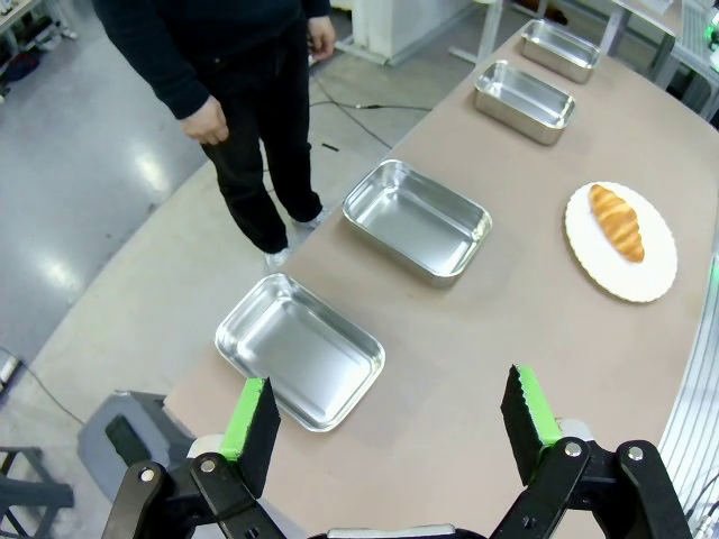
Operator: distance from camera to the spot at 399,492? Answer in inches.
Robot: 17.2 in
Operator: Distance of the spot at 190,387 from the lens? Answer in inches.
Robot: 19.5 in
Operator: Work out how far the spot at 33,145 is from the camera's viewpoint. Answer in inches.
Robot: 81.0 in
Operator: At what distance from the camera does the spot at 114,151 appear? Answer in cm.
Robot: 194.2 cm
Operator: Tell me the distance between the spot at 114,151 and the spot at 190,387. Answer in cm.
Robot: 204.3 cm
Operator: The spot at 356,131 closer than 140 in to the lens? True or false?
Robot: True
